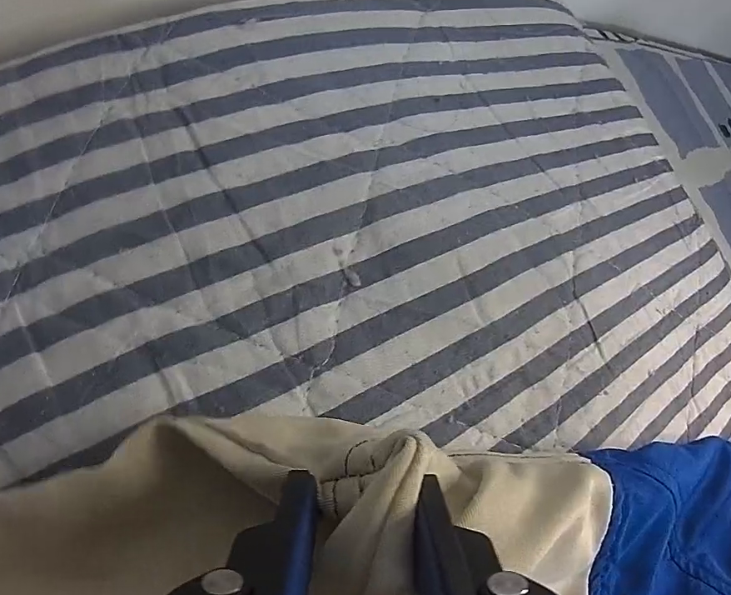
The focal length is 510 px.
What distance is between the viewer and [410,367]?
16.8cm

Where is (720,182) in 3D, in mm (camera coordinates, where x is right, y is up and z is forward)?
(314, 111, 366)

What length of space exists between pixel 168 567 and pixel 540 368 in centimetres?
15.1

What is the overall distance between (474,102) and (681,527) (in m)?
0.213

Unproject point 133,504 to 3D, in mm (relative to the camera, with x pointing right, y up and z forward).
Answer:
(-63, -55, 120)

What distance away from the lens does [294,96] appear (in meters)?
0.182

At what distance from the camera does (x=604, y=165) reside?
0.254 meters

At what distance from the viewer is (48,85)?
145 mm

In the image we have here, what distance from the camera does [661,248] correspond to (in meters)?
0.257

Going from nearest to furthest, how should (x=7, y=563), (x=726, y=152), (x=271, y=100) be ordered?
(x=7, y=563), (x=271, y=100), (x=726, y=152)

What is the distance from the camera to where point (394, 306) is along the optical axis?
0.173 meters

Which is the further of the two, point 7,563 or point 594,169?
point 594,169

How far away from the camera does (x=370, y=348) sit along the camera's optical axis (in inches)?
6.47

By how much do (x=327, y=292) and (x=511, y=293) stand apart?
77mm

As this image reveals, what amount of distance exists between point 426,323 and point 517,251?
58 millimetres

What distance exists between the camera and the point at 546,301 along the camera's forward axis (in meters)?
0.204

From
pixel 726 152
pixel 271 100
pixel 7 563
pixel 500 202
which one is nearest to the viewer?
pixel 7 563

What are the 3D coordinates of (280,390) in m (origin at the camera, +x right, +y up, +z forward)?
(-0.025, -0.027, 0.148)

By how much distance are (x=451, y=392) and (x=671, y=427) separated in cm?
13.8

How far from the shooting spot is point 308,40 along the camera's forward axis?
195 mm

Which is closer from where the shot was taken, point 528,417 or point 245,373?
point 245,373

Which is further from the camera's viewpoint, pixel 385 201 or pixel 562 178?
pixel 562 178

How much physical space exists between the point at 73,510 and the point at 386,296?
0.392 ft
